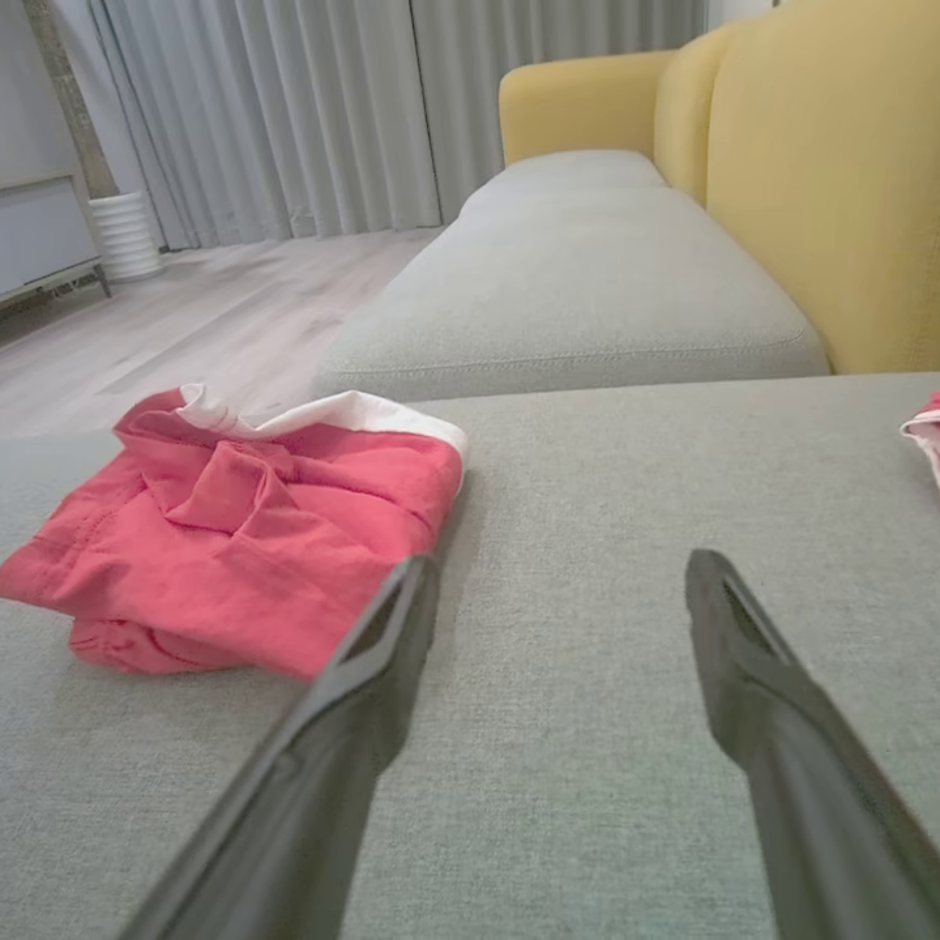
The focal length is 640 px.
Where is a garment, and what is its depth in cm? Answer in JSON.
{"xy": [213, 556], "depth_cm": 22.3}
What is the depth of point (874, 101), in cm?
58.7
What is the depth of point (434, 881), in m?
0.18
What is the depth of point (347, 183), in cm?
353.8
